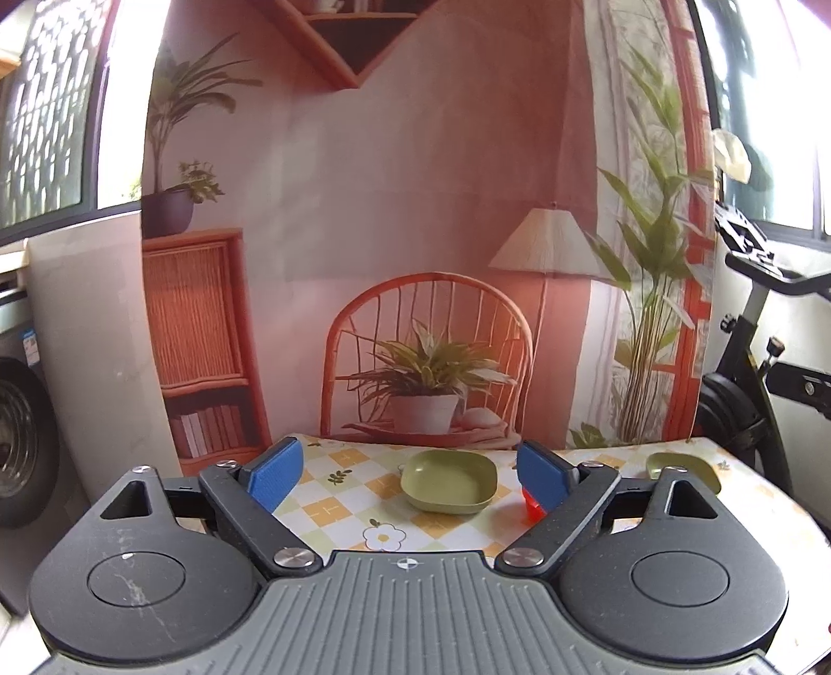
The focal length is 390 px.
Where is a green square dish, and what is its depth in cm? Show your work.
Location: (442, 481)
Edges: (401, 477), (496, 486)
Size in pixels = sqrt((496 - 401)^2 + (486 - 477)^2) = 95 px
Actual size ≈ 15.3 cm
Distance from the camera = focal length * actual size / size in pixels = 390 * 15.3 / 95 = 62.8 cm
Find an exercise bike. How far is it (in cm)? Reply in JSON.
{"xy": [734, 416], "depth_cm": 76.2}
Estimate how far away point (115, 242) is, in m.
0.892
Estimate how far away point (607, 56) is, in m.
0.574
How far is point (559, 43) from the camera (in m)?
0.560
